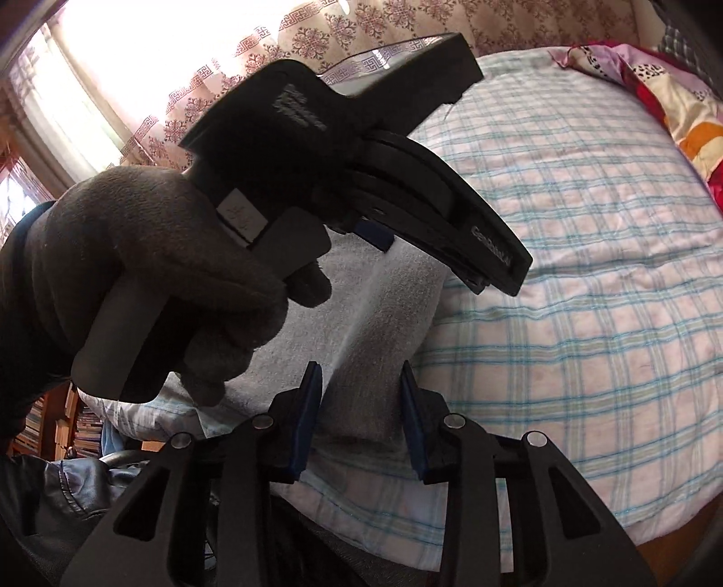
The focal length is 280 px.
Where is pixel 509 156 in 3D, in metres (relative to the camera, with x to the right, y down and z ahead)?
(0.163, -0.155, 0.241)

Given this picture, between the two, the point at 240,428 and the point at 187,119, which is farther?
the point at 187,119

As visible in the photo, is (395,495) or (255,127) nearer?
(255,127)

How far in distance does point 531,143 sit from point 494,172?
0.241 feet

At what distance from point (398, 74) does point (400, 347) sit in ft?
0.365

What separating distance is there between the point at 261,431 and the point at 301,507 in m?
0.100

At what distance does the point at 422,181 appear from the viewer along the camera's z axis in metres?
0.072

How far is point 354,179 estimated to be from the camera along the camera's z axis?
70 millimetres

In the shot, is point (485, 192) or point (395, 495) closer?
point (395, 495)

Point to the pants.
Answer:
(374, 289)

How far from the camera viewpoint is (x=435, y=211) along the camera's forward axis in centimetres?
7.8

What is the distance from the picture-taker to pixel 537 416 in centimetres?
11.3

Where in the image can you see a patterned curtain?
[316, 40]

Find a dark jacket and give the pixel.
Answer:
(68, 487)

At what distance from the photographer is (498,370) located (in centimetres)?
13.7

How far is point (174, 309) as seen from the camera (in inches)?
2.96

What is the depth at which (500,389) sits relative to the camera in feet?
0.428

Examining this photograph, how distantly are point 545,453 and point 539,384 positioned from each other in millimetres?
78

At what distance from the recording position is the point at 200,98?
0.731m

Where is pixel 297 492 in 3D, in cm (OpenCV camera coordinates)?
(-3.6, 11.5, 13.3)
